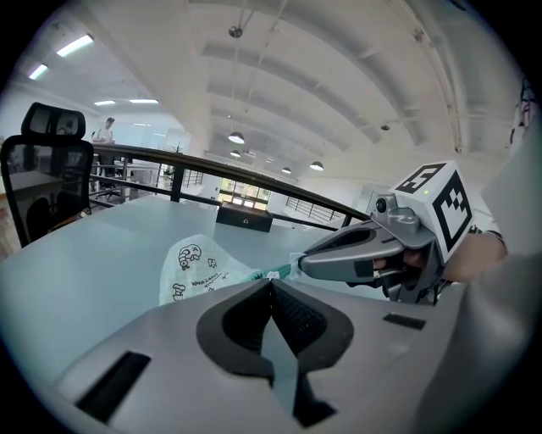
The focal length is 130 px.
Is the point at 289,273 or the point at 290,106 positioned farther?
the point at 290,106

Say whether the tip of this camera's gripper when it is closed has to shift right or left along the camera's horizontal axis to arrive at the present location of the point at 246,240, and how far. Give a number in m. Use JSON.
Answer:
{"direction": "left", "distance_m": 0.093}

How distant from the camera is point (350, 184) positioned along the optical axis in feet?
15.963

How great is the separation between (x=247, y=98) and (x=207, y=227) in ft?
15.793

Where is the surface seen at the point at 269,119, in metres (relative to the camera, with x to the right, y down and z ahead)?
(-0.014, -3.613, 4.068)

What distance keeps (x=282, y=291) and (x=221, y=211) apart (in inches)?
19.19

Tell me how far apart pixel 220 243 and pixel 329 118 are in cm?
494.6

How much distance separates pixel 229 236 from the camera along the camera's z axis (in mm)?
450

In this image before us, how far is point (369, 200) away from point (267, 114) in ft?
18.051

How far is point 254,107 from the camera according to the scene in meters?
3.570

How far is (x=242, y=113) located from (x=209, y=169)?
4.856m

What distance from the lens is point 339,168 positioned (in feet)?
16.808

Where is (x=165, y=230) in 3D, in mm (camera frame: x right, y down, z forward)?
(-318, 41, 327)

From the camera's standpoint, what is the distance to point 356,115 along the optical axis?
2824mm

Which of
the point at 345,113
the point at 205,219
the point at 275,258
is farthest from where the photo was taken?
the point at 345,113

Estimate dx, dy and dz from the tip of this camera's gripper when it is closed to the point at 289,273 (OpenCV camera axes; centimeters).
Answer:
(1.4, 1.2, 3.3)

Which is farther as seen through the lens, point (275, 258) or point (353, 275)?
point (275, 258)

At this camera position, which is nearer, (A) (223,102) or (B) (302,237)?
(B) (302,237)

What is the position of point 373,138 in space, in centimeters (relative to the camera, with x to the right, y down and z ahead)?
(367.0, -280.3, 337.4)

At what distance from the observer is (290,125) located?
4.176 m

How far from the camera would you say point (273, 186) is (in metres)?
0.813

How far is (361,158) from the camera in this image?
429.1 centimetres

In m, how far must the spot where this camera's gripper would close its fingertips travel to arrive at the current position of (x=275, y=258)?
0.296

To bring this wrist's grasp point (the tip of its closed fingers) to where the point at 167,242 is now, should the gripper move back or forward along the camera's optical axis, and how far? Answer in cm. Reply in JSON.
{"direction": "forward", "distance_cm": 17.1}

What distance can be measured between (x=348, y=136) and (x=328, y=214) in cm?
322.6

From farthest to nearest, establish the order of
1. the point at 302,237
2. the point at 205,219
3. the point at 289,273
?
the point at 302,237, the point at 205,219, the point at 289,273

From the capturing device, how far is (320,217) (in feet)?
17.684
